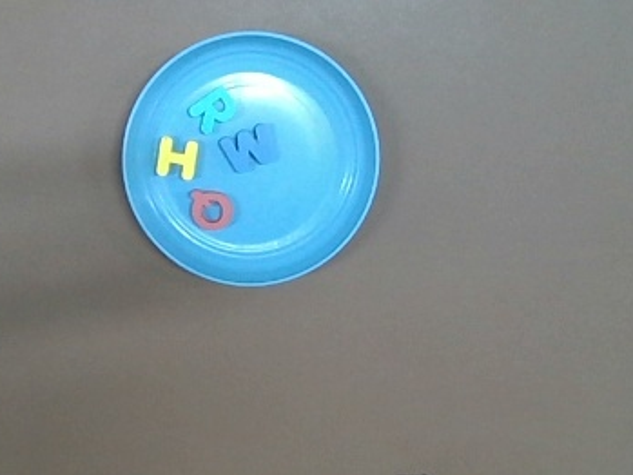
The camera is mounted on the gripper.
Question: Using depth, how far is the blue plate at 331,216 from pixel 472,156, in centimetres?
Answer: About 12.4 cm.

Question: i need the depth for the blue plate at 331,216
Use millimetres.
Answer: About 564 mm.

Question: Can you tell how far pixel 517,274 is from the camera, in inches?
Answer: About 24.0 in.

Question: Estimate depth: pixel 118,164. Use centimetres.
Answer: About 54.7 cm.

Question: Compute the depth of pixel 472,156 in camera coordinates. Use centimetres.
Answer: About 58.0 cm.

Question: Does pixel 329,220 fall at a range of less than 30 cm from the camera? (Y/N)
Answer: N.

